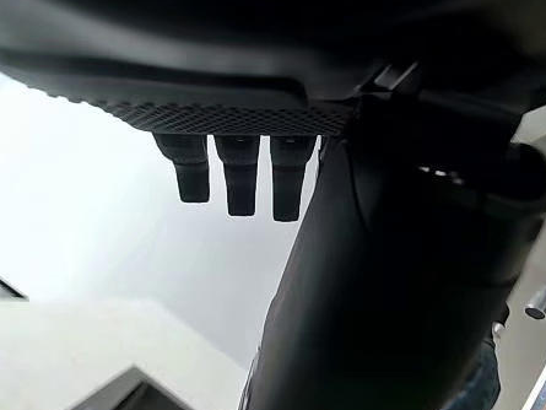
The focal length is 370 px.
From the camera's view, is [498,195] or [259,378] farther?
[259,378]

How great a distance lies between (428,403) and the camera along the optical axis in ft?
0.295

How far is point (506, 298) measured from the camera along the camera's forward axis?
7.9cm

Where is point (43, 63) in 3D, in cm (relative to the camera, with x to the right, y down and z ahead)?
(-3.8, -2.4, 6.3)

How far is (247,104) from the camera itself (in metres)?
0.074

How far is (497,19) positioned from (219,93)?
0.154 feet

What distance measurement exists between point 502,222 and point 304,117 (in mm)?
42

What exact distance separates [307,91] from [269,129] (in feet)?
0.063

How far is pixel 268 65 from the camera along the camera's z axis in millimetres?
62

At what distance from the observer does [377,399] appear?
0.092m

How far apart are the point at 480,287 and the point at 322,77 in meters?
0.052

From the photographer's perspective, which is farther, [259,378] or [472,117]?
[259,378]

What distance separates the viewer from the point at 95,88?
0.224 ft

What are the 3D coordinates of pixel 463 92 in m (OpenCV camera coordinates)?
(0.033, -0.019, 0.062)

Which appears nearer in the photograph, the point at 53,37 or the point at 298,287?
the point at 53,37

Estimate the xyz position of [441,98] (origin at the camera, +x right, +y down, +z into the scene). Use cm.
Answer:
(2.9, -1.8, 6.2)

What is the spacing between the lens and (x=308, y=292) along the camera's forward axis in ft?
0.292

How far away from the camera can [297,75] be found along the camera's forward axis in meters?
0.064

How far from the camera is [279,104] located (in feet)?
0.238

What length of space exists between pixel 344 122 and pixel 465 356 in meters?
0.058

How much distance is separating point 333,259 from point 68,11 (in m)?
0.065
